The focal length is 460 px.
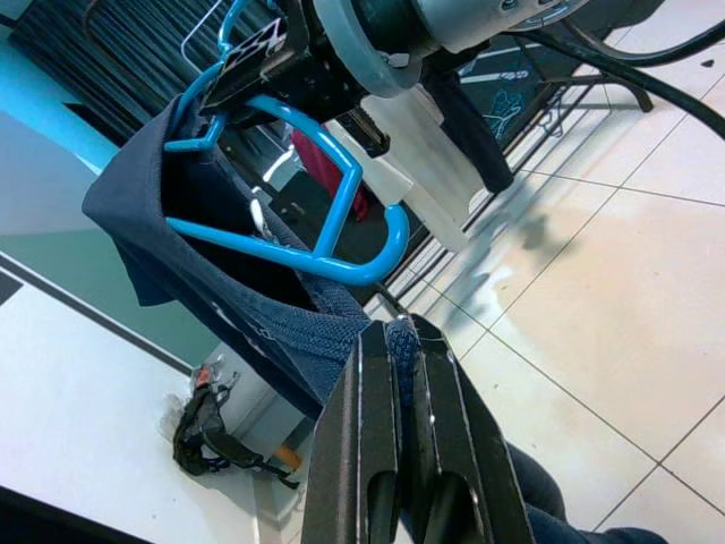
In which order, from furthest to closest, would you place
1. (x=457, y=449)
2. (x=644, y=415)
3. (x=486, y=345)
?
(x=486, y=345) > (x=644, y=415) > (x=457, y=449)

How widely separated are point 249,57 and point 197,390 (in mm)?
1427

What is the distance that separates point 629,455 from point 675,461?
0.247 feet

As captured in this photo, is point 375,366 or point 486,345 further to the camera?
point 486,345

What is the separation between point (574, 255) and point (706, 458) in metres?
0.60

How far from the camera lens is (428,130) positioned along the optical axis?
1.32 m

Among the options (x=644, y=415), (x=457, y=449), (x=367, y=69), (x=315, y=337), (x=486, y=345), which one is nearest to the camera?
(x=457, y=449)

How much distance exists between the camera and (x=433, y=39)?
188mm

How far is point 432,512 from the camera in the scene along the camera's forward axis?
0.07 m

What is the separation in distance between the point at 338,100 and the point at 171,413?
1489mm

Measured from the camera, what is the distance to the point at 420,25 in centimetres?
18.3

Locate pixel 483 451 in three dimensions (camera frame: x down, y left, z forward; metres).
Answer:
(0.028, -0.018, 0.071)

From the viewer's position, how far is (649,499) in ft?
2.68

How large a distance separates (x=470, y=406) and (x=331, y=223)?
0.328 feet

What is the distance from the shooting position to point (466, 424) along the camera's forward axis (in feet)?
0.24

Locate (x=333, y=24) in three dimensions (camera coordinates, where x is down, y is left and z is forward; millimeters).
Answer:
(-99, 13, 184)

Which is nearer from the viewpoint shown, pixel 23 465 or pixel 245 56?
pixel 245 56

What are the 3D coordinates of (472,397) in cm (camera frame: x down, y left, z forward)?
(2.2, -1.9, 8.1)

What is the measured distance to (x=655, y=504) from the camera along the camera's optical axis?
0.81 metres

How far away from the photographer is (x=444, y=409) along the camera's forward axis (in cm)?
7.5

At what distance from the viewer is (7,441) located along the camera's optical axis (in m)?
1.00

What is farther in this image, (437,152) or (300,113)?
(437,152)

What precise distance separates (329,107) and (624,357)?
3.293 feet
